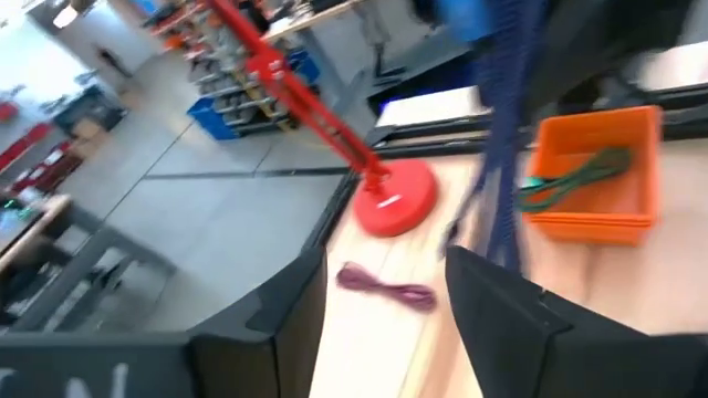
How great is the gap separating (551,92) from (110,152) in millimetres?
6945

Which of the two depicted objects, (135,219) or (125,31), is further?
(125,31)

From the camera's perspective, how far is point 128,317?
2.555 meters

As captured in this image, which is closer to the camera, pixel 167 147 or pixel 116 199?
pixel 116 199

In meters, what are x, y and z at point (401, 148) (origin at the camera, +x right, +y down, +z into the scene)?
(0.081, -0.099, 0.665)

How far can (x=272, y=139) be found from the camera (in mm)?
3253

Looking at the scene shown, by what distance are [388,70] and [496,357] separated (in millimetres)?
1351

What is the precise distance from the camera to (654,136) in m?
0.371

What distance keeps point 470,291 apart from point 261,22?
272.7 cm

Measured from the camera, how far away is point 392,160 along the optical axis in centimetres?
67.8

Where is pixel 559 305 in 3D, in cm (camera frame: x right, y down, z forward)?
(3.9, 2.0, 6.8)

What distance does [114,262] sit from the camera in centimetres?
272.3

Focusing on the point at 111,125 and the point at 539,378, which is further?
the point at 111,125

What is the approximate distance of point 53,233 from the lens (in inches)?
81.89

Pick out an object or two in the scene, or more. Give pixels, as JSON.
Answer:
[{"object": "purple cable", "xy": [503, 132]}]

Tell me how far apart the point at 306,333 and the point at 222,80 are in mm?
3336

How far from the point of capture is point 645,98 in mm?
461

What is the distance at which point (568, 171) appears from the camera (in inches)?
17.86
